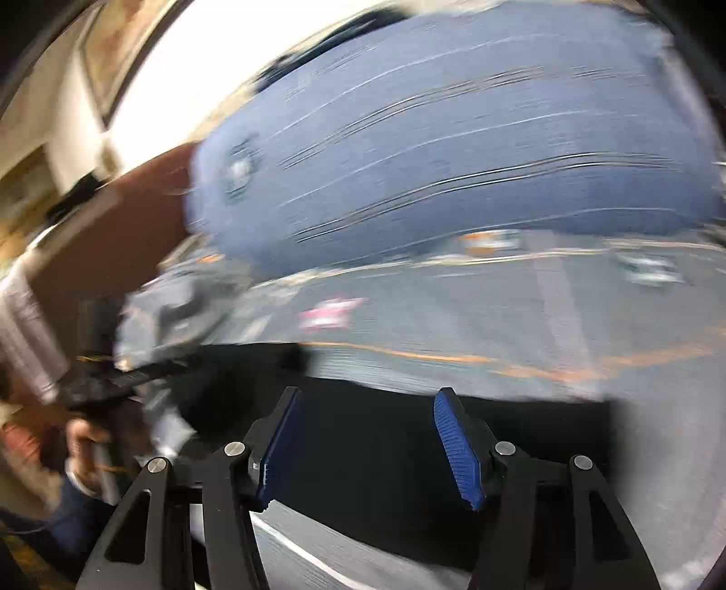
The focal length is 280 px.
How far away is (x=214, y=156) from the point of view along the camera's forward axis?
1.829 feet

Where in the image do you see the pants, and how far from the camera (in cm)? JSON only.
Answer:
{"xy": [522, 436], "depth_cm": 15.6}

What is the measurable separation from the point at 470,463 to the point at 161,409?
51.2cm

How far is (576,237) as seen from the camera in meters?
0.311

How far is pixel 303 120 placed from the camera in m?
0.433

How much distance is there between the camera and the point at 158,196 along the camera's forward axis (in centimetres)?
63.9

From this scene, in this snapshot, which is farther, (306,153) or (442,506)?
(306,153)

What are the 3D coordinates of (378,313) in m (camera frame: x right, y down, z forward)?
(0.018, -0.008, 0.336)

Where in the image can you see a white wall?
(191, 73)

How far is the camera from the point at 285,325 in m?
0.419

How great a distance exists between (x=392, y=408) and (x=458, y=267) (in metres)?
0.221

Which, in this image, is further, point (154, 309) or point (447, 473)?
point (154, 309)

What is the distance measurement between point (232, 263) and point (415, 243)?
0.435 metres

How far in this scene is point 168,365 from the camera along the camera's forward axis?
22.0 cm

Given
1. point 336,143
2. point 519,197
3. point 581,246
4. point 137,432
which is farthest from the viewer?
point 336,143

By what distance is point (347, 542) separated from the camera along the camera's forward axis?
0.494 feet

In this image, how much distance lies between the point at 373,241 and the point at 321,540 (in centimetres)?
45.7

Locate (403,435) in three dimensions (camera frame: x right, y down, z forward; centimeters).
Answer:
(3.0, 8.9, 20.3)

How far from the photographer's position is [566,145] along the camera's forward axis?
10.68 inches
